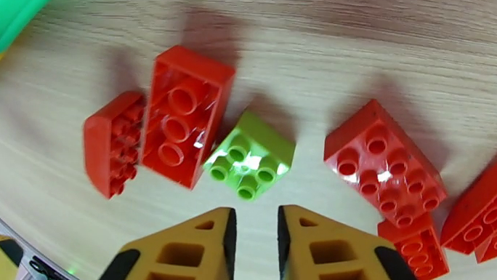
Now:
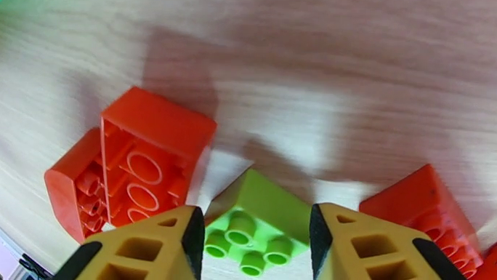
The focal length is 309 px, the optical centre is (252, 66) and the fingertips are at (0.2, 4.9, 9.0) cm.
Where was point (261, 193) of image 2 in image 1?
[254, 124]
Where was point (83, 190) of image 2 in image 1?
[116, 133]
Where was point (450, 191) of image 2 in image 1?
[400, 126]
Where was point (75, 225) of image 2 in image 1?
[103, 173]
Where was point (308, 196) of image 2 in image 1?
[288, 130]
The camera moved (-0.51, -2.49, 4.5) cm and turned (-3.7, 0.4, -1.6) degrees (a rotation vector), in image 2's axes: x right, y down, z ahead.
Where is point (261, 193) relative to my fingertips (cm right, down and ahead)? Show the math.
Same point in image 1: (254, 124)
Lens distortion: too large to triangulate
Estimated depth ~ 9.7 cm
Right of the camera ~ 0.3 cm
Down from the camera ~ 4.3 cm
From the fingertips = (right, down, depth) - fingertips = (0.3, 4.3, 9.7) - (0.2, 4.9, 9.0) = (0.1, -0.6, 0.7) cm
Between the fingers? maybe
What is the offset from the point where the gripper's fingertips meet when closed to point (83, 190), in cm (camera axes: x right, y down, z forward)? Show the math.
Same point in image 1: (116, 133)
Lens distortion: too large to triangulate
Estimated depth ~ 9.5 cm
Right of the camera ~ -6.4 cm
Down from the camera ~ 4.7 cm
From the fingertips = (right, down, depth) - fingertips = (-6.4, 4.7, 9.5) - (0.2, 4.9, 9.0) = (-6.6, -0.2, 0.5) cm
Between the fingers? no
